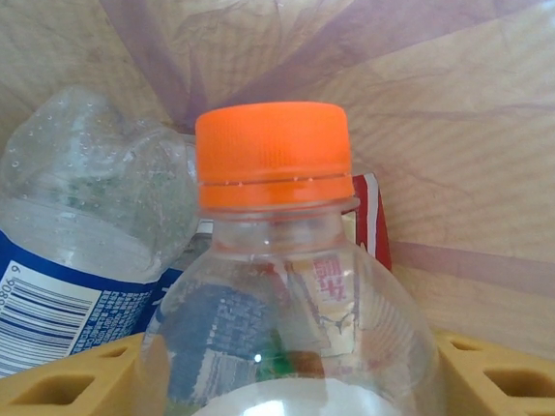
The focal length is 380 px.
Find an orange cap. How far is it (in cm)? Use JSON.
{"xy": [274, 154], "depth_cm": 6.9}
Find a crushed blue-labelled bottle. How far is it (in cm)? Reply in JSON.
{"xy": [83, 232], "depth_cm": 10.8}
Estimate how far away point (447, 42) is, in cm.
12.2
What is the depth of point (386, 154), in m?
0.175
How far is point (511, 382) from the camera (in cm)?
7.1
